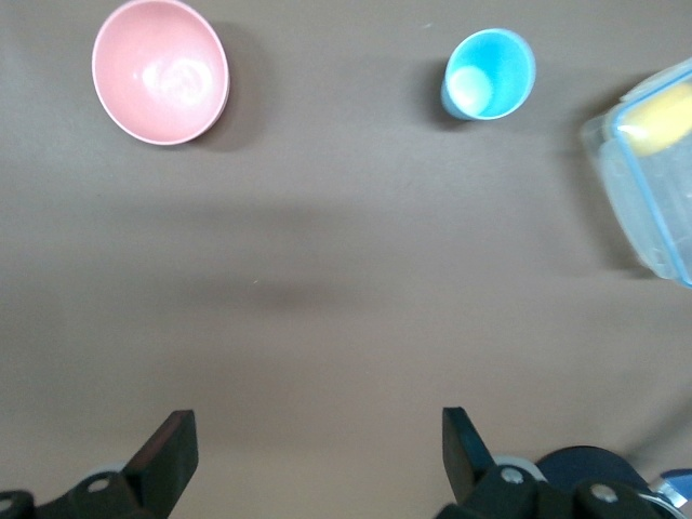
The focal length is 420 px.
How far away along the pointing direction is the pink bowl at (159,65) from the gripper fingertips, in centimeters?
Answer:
About 30.5 centimeters, forward only.
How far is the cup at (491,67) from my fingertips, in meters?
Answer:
My estimate: 0.395 meters.
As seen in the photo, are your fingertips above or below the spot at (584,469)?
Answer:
In the photo, the fingertips are above the spot at (584,469).
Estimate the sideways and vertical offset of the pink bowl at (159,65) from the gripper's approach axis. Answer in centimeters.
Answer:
Go 18.6 centimeters to the left and 23.3 centimeters up.
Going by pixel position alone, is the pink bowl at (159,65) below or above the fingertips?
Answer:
In the picture, the pink bowl at (159,65) is above the fingertips.
